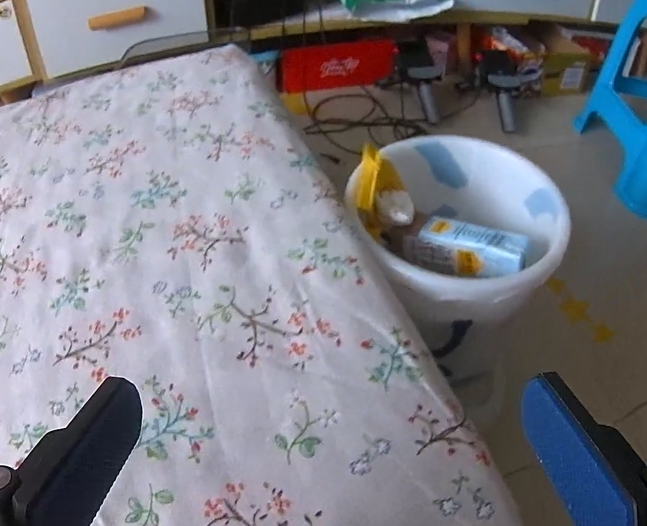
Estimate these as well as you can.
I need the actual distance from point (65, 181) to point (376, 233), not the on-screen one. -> Approx. 30.2 centimetres.
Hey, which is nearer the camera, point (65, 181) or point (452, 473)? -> Point (452, 473).
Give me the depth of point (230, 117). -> Approx. 41.4 centimetres.
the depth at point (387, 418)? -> Approx. 24.6 centimetres.
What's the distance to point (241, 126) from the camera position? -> Approx. 40.7 centimetres.
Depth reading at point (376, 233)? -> Approx. 36.7 centimetres.
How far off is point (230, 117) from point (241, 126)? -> Approx. 1.9 centimetres.
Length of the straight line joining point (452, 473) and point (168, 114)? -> Approx. 41.4 centimetres.
